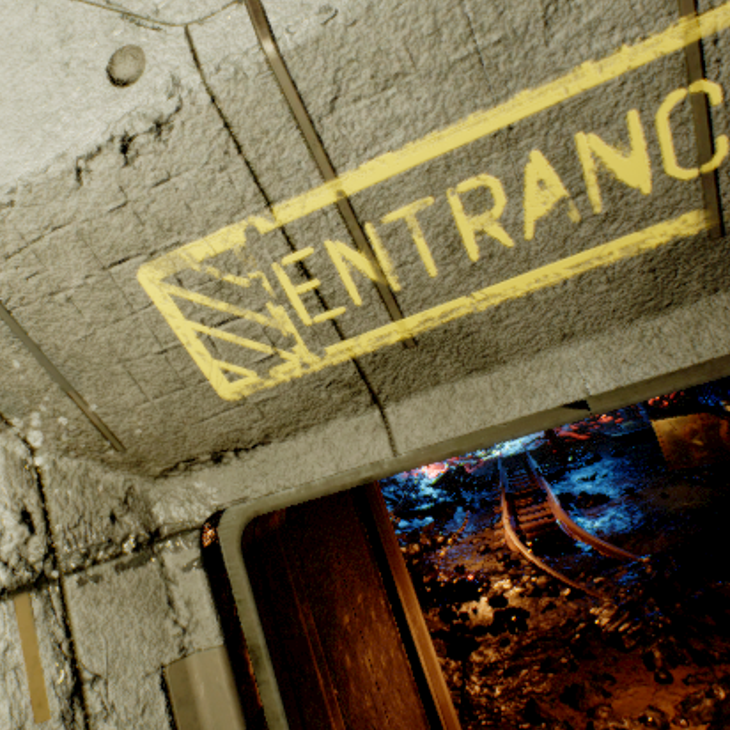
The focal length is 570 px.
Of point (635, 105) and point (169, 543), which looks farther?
point (169, 543)

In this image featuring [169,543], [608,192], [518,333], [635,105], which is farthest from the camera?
[169,543]

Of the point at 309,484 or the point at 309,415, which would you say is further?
the point at 309,484

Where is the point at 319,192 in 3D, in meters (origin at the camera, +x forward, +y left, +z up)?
(1.03, 0.09, 0.32)

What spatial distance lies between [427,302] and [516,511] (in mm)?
11251

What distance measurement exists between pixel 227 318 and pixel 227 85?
471 millimetres

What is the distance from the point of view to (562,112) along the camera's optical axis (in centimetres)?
98

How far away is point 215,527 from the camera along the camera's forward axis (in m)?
1.53

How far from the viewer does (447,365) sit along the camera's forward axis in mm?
1294

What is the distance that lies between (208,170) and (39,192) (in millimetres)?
331

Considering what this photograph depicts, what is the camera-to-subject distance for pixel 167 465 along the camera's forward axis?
1.43 meters

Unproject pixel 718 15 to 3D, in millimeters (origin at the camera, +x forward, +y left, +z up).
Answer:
(909, -545, 548)

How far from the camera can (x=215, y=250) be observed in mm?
1082

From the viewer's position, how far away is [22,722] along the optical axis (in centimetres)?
126

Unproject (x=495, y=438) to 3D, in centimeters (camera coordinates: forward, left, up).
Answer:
(142, -30, -16)

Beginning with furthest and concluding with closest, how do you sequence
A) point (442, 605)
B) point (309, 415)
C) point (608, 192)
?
point (442, 605)
point (309, 415)
point (608, 192)

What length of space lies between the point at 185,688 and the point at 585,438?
19.1 metres

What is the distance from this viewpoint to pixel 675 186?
42.5 inches

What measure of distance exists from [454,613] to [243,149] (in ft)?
23.3

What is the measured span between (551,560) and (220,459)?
305 inches

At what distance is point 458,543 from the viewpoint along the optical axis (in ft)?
35.1

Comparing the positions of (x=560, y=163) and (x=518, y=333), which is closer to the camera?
(x=560, y=163)

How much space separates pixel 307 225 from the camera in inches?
42.0
